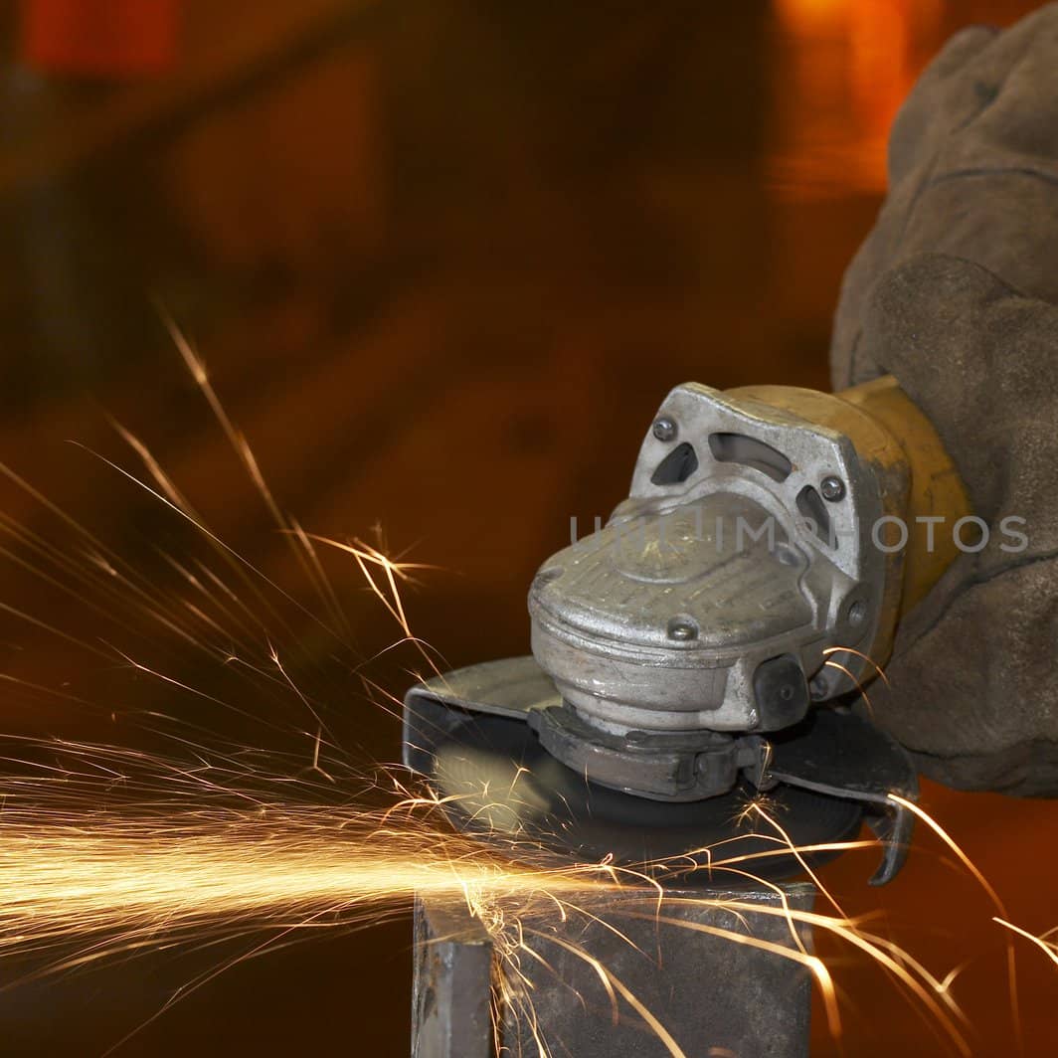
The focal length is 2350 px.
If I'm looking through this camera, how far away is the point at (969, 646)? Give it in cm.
Estimated at 66.9 cm.
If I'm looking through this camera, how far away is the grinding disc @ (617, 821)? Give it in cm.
Estimated at 60.6 cm.
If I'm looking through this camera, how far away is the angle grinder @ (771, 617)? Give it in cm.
Estimated at 60.1 cm.
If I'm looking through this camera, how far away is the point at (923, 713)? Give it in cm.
Estimated at 68.7 cm.
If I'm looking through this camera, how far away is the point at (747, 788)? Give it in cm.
Estimated at 63.0 cm.
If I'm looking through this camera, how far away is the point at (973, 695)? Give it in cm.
Estimated at 67.5 cm.
